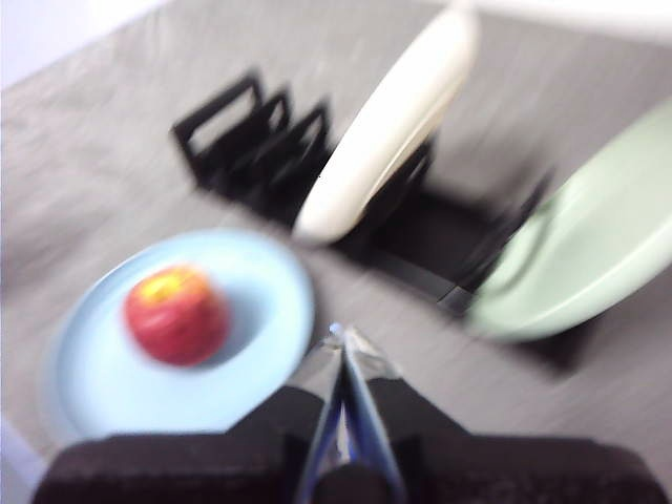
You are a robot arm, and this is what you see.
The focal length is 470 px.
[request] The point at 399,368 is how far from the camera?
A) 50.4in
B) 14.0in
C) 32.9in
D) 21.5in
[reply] B) 14.0in
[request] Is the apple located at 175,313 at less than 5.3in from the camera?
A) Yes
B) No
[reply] B) No
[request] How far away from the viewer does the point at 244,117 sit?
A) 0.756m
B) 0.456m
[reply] B) 0.456m
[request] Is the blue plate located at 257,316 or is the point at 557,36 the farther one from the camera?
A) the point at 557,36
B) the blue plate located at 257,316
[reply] A) the point at 557,36
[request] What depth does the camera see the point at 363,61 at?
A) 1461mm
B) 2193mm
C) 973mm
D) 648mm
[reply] D) 648mm
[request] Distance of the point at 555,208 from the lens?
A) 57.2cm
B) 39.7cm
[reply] B) 39.7cm
